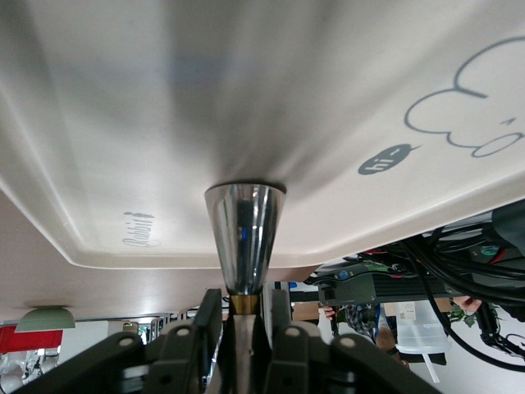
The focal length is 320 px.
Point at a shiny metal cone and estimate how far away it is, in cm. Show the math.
Location: (243, 209)
Edge pixels: (244, 184), (244, 295)
Size in pixels = 295 − 184 = 111 px
True size ≈ 5.0 cm
Distance from the camera = focal length × true size / size in pixels = 320 × 5.0 / 111 = 14.4 cm
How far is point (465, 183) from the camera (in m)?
0.169
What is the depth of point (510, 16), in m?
0.073
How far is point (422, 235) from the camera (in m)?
0.287
